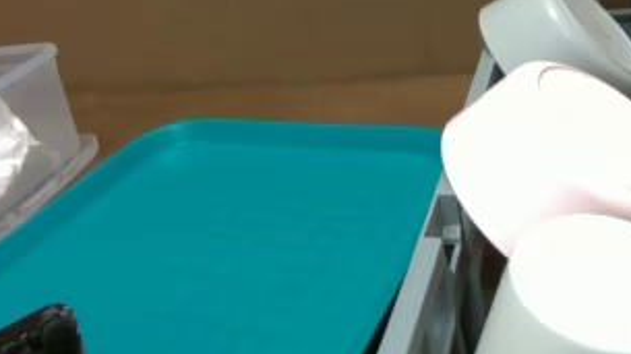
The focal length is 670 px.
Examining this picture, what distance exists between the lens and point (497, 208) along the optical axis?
263 mm

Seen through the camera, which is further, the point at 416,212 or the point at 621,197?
the point at 416,212

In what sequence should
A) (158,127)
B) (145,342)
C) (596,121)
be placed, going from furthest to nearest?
(158,127) > (145,342) > (596,121)

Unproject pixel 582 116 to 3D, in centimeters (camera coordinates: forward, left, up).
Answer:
(27.8, -11.6, 2.5)

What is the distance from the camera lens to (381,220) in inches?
17.81

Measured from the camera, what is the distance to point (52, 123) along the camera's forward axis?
23.89 inches

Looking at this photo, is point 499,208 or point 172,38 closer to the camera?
point 499,208

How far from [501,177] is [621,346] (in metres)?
0.111

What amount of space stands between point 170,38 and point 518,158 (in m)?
0.547

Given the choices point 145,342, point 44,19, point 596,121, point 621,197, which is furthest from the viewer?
point 44,19

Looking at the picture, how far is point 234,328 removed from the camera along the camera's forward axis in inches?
15.68

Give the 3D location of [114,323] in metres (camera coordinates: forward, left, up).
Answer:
(0.427, 0.116, -0.085)

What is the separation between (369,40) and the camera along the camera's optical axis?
650 millimetres

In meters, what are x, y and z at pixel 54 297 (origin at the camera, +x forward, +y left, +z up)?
(0.465, 0.164, -0.075)

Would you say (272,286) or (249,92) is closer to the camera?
(272,286)

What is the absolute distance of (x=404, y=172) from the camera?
49.7 centimetres

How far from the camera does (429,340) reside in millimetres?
231

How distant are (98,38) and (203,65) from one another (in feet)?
0.428

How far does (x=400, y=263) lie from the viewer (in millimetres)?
409

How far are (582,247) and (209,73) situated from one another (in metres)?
0.598

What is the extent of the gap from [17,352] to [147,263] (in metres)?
0.395

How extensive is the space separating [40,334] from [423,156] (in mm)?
435

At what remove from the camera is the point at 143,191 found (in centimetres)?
56.6
